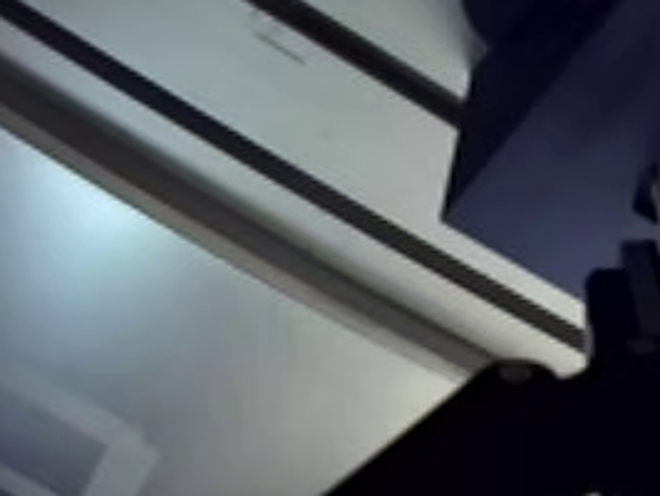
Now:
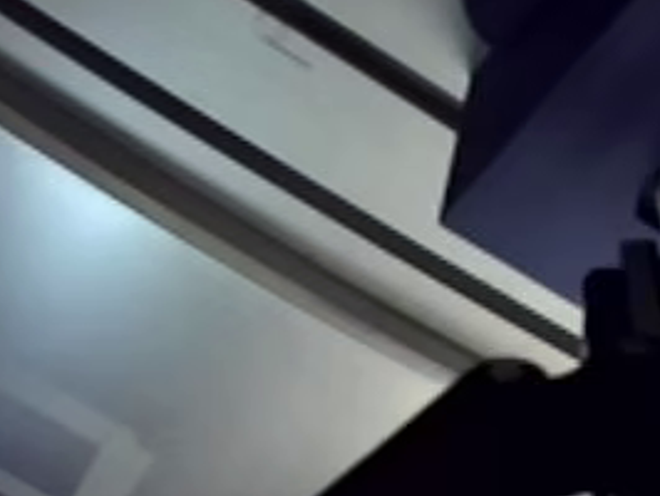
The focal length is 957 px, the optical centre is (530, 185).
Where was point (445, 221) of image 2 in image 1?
[446, 218]
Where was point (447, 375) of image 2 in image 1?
[454, 372]
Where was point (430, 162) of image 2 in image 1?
[430, 159]
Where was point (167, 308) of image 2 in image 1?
[171, 306]
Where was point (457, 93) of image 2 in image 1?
[457, 90]
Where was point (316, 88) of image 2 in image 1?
[313, 84]
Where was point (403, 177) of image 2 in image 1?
[402, 173]
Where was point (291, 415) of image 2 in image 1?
[296, 409]
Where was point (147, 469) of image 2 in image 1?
[154, 466]
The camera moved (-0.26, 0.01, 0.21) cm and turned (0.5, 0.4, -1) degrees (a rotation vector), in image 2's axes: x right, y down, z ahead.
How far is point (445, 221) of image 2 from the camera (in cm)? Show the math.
In image 1: (446, 218)
Lens distortion: small
Corrected for the turn = (446, 218) rotated by (-0.5, -0.4, 1) degrees = (439, 225)
Parallax in x = 439 - 445 = -6 px, too small to triangulate
Depth: about 20.7 cm
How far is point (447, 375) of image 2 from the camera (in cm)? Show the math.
In image 1: (454, 372)
Lens distortion: small
Corrected for the turn = (454, 372) rotated by (-0.5, -0.4, 1) degrees = (444, 379)
Parallax in y = 379 - 375 = 4 px, too small to triangulate
Depth: about 31.6 cm
